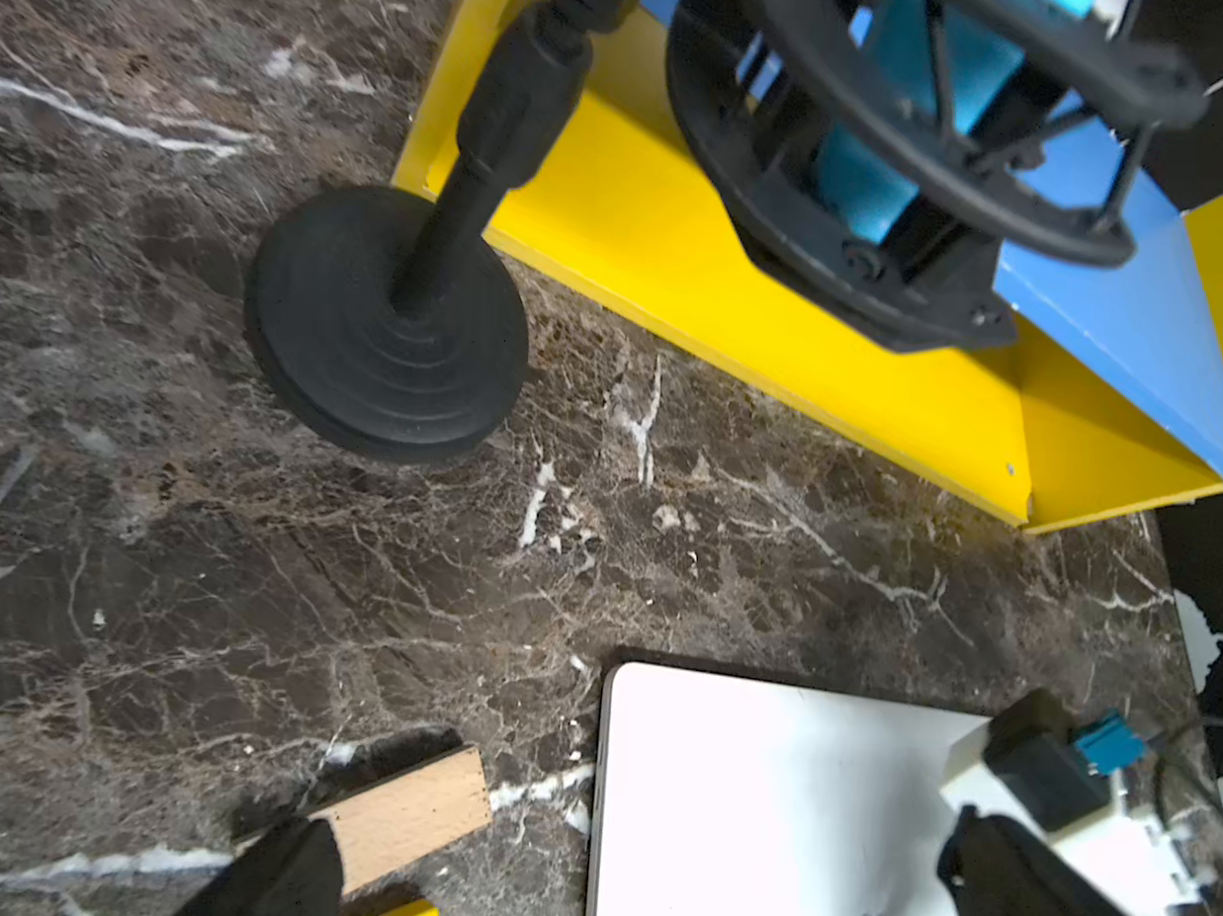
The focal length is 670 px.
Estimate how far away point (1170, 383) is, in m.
0.38
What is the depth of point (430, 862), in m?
0.23
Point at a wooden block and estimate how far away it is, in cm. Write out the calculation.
Pixel: (419, 809)
Opposite edges: (392, 778), (426, 852)
Apparent size = sqrt((426 - 392)^2 + (852 - 778)^2) = 81 px
Physical size ≈ 2.5 cm
Distance from the camera = focal length * physical size / apparent size = 670 * 2.5 / 81 = 20.7 cm
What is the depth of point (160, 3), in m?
0.26
